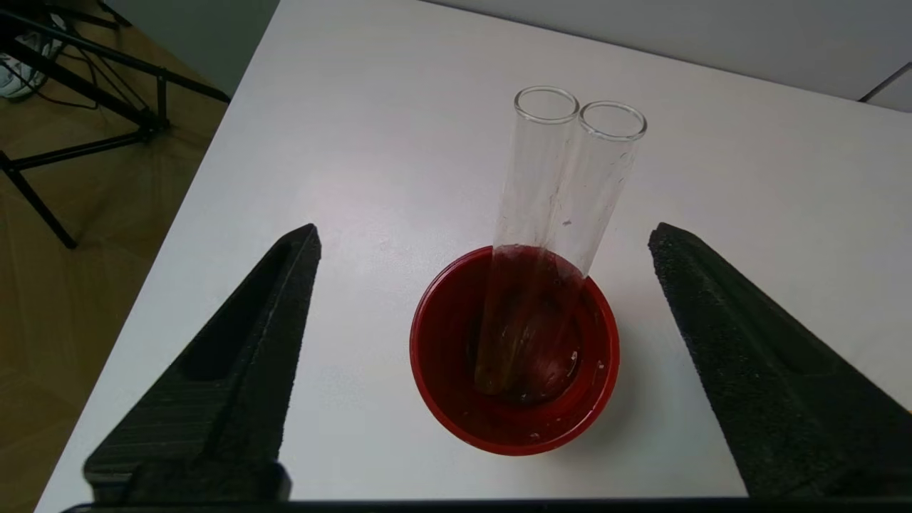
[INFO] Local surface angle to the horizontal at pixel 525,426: 83 degrees
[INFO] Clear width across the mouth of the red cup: 0.073 meters
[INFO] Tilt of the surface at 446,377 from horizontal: 83 degrees
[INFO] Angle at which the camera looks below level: 75 degrees
